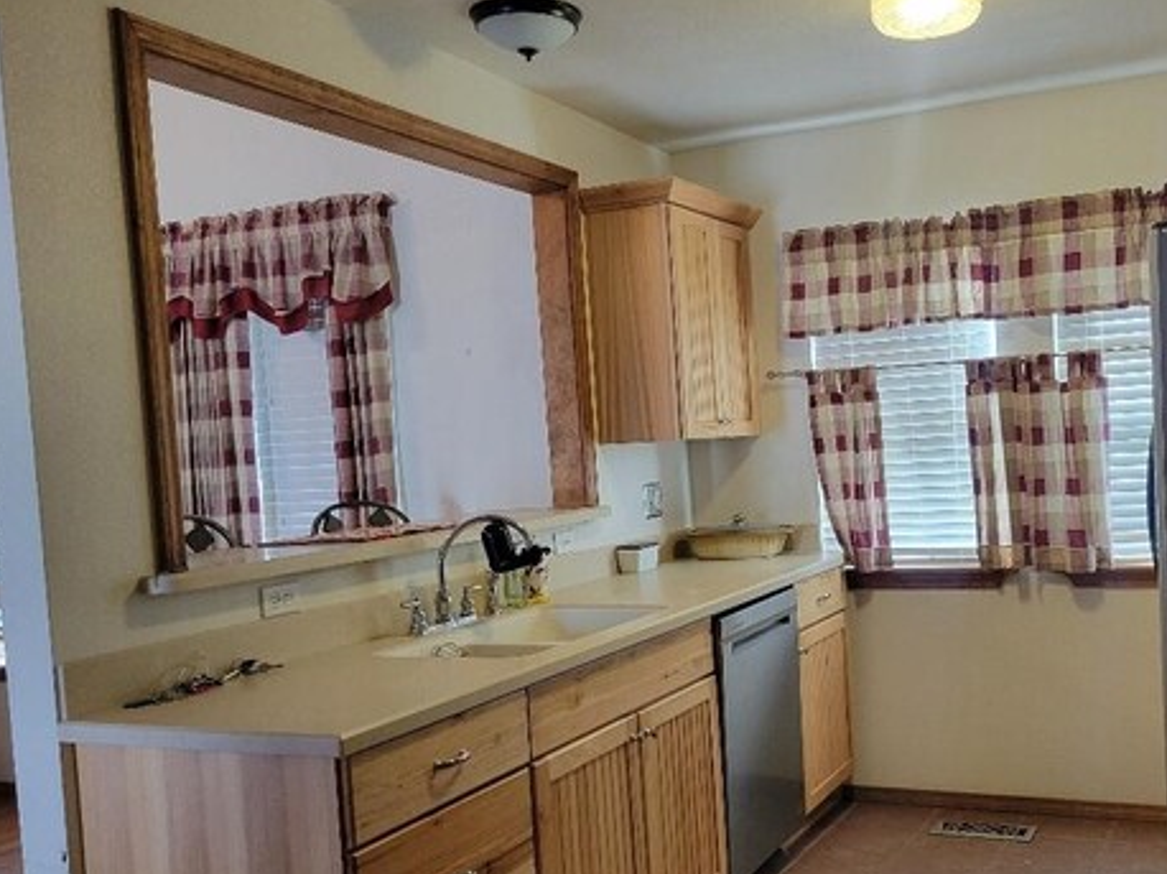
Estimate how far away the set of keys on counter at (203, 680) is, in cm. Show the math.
Edge pixels: (123, 707), (268, 660)
Physical size ≈ 29.1 cm
Apparent size = √((268 - 123)² + (707 - 660)²) = 152 px
Focal length ≈ 1220 px
Distance from the camera = focal length · physical size / apparent size = 1220 · 29.1 / 152 = 233.6 cm
